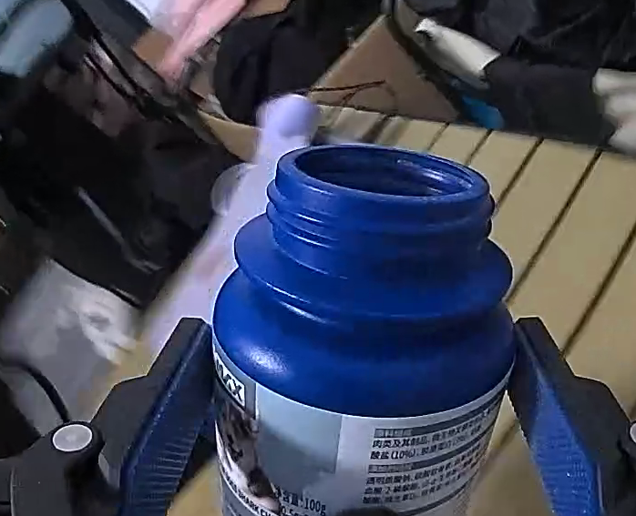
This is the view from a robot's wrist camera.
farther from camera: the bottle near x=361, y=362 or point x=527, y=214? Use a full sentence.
Out of the bottle near x=361, y=362 and point x=527, y=214, the one further from the camera is point x=527, y=214.
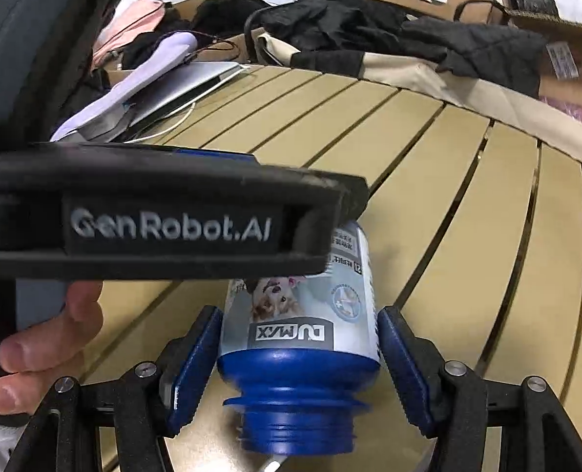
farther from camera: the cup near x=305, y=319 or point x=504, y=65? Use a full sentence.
Out of the cup near x=305, y=319 and point x=504, y=65, the one further from the camera is point x=504, y=65.
